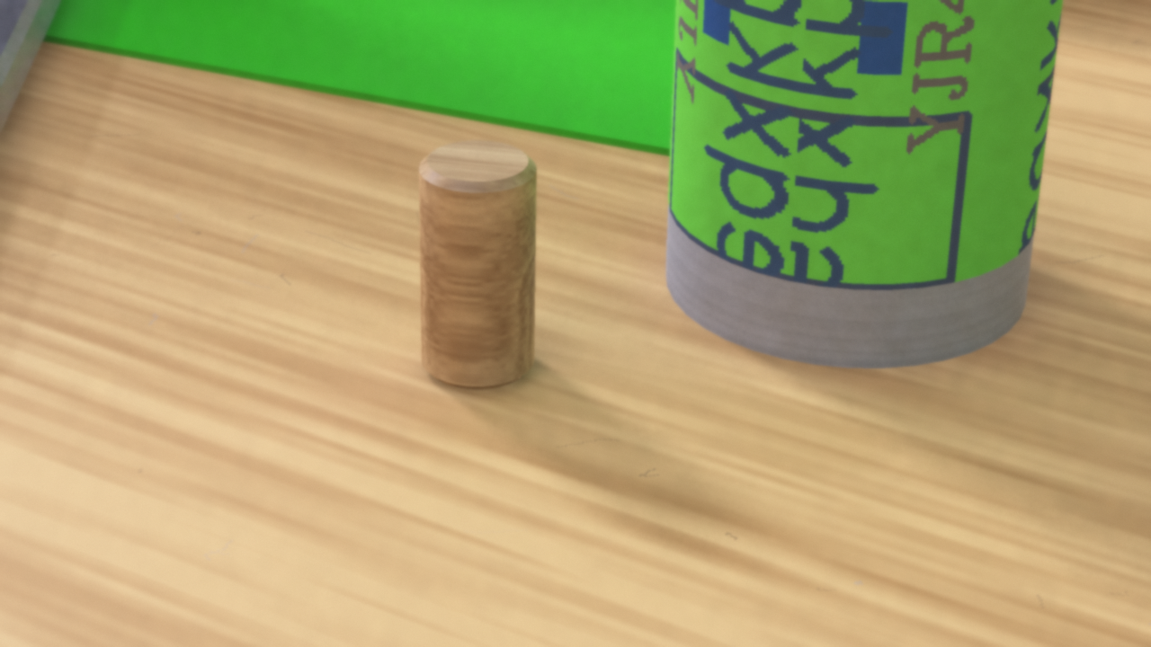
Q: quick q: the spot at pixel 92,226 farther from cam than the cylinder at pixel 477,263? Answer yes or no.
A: Yes.
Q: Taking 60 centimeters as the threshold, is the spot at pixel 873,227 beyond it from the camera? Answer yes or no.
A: No.
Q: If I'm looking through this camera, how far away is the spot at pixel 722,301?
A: 41.1 centimeters.
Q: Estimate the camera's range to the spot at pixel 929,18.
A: 37.6 centimeters.
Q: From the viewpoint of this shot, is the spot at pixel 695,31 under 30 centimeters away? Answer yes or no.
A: No.
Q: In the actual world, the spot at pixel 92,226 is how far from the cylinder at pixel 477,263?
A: 10.0 centimeters.
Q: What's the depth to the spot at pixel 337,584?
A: 34.5 centimeters.
